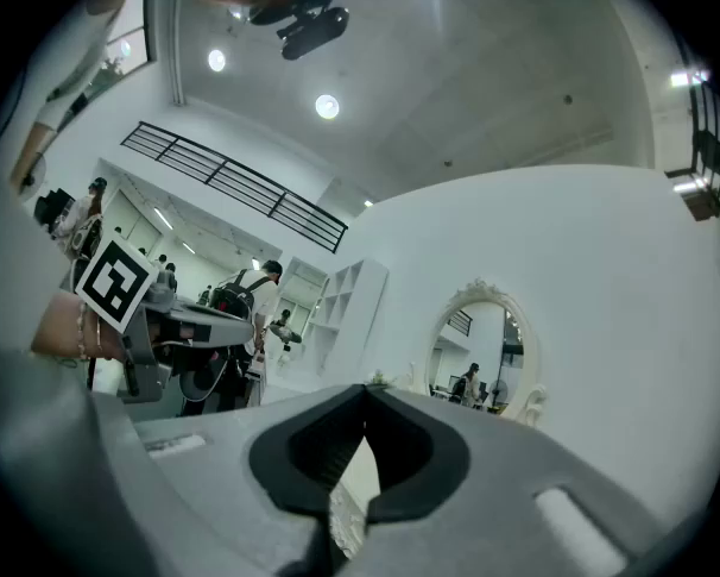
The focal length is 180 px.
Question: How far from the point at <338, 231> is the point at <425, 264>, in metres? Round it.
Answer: 3.3 metres.

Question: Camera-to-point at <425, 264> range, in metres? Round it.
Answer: 1.2 metres.

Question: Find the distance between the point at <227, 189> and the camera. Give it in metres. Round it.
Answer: 3.2 metres.

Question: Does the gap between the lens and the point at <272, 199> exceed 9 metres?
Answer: No.

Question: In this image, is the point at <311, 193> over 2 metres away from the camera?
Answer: Yes.

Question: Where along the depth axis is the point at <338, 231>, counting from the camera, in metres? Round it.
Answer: 4.1 metres.

